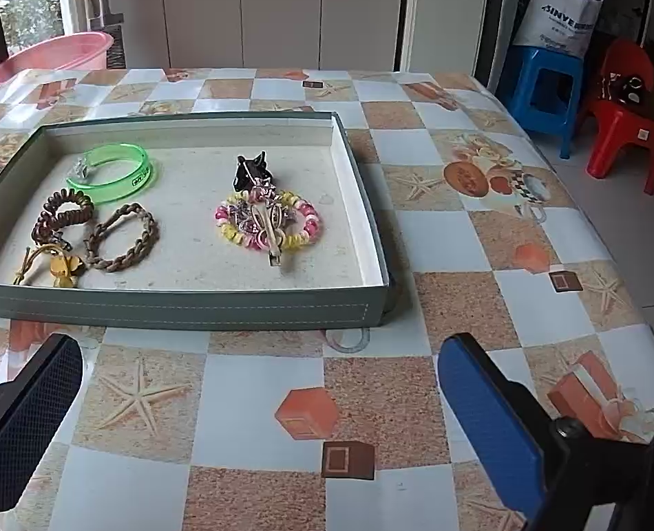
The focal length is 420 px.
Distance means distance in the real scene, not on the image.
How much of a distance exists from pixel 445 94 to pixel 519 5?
3.887 ft

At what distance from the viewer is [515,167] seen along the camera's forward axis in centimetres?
38.2

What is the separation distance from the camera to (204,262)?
0.27m

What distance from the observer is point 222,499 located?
0.17m

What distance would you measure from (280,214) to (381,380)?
134 millimetres

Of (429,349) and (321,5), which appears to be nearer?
(429,349)

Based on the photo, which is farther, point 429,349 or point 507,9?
point 507,9

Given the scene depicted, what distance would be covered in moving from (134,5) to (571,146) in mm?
1945

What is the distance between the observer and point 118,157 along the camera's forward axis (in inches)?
13.50

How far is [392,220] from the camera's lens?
12.58 inches

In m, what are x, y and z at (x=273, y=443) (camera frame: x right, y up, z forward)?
(-0.023, -0.088, 0.194)

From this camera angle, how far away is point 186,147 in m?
0.36

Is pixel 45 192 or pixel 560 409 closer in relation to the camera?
pixel 560 409

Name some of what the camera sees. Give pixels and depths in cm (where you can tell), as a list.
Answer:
- yellow charm (57,267): 24.1 cm
- blue stool (542,91): 147.7 cm
- green bangle (113,175)
- pink-yellow bead bracelet (268,222)
- brown braided bracelet (122,239)
- shallow grey-green tray (167,309): 21.7 cm

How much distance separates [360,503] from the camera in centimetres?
17.7

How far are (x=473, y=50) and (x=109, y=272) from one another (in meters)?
1.46

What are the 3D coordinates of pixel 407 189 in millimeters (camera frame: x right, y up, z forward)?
(69, 62, 349)

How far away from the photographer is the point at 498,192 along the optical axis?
35.4 cm
